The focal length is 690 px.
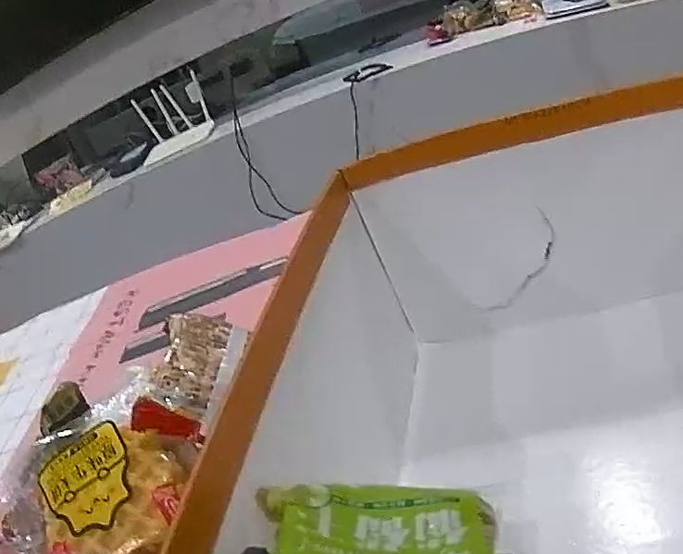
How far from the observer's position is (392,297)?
34.8 cm

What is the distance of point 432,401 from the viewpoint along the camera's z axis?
32.6 centimetres

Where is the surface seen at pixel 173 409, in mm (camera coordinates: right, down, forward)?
(-82, 62, 328)

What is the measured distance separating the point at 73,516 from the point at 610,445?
254 mm

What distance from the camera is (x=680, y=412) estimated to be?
0.846ft

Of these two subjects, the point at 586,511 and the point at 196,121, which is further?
the point at 196,121

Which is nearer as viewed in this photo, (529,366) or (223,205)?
(529,366)

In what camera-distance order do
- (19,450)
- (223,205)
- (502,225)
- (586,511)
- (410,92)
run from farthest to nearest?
(223,205)
(410,92)
(19,450)
(502,225)
(586,511)

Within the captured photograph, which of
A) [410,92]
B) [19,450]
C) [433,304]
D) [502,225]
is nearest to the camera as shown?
[502,225]

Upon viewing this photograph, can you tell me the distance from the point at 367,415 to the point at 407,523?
0.492 ft

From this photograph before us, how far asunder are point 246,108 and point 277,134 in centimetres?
18.6

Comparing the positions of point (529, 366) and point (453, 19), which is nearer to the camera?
point (529, 366)

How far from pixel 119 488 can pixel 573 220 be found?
9.90 inches

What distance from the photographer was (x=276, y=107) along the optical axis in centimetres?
160.1

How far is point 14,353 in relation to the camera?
0.67m

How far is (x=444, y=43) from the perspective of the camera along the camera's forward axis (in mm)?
1552

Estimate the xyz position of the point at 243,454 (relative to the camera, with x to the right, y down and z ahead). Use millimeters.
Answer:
(-27, 48, 186)

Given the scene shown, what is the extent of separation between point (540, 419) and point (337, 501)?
0.18 meters

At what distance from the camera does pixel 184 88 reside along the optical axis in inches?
69.85

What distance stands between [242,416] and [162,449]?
160mm

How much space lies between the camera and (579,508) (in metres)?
0.24

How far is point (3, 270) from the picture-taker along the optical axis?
1.84 metres

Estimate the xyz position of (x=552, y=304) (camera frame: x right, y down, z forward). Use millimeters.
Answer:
(105, 12, 337)
